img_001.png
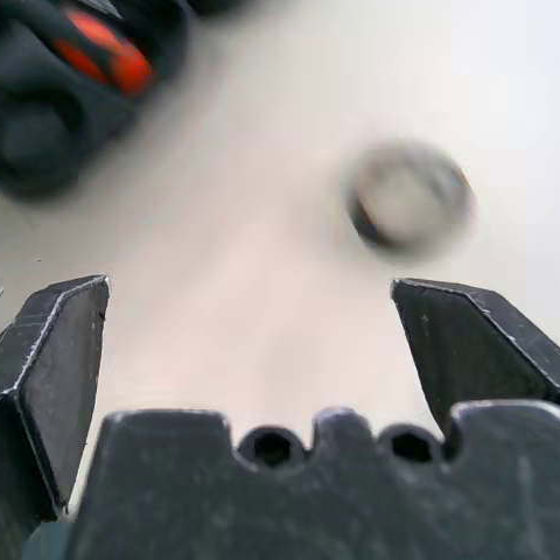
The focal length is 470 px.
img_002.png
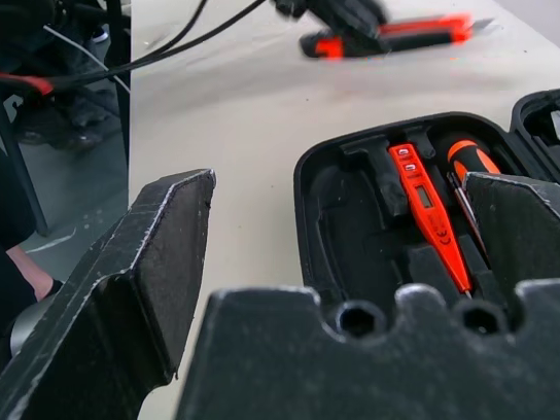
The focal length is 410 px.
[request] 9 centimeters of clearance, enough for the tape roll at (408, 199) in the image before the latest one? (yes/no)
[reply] Yes.
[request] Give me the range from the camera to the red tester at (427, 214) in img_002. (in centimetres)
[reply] Around 23.1 centimeters.
